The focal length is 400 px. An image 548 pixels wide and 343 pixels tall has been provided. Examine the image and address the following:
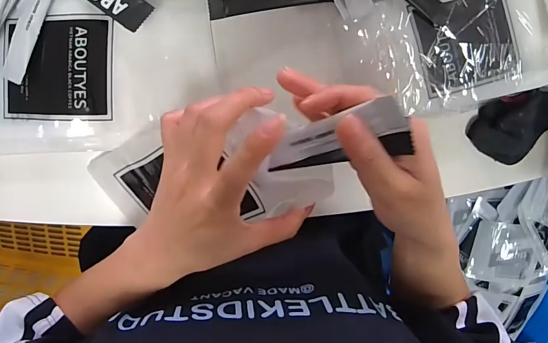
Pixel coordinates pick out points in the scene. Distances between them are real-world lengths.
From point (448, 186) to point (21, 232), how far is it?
1154 mm

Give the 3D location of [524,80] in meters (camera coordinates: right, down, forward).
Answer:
(0.243, -0.074, 0.319)

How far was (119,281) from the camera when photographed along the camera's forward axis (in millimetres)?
278

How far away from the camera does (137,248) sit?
0.27m

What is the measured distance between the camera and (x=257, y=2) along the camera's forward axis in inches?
11.46

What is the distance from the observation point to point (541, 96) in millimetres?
354

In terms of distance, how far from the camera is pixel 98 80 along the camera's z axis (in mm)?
287

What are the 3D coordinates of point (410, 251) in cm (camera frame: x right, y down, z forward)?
(10.5, 6.5, 29.1)

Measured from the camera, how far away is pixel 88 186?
329 mm

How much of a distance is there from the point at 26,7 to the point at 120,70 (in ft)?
0.32

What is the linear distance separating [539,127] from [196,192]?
0.38m

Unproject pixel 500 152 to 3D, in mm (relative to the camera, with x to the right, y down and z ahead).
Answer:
(243, -10, 376)

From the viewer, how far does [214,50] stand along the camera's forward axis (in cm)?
32.2

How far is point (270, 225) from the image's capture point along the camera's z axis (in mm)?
271

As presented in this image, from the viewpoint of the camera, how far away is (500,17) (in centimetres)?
30.5

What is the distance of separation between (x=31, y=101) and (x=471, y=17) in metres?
0.39
